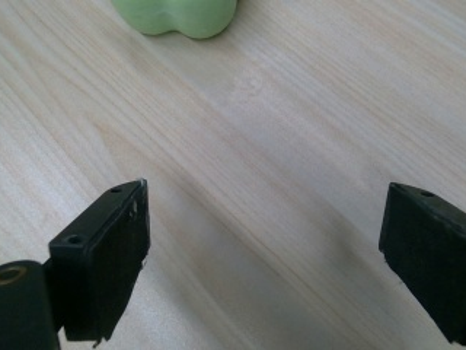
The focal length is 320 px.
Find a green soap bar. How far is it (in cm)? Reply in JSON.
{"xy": [197, 18], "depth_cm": 12.6}
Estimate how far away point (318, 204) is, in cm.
12.4
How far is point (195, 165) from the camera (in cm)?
12.8
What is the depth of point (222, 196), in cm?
12.6
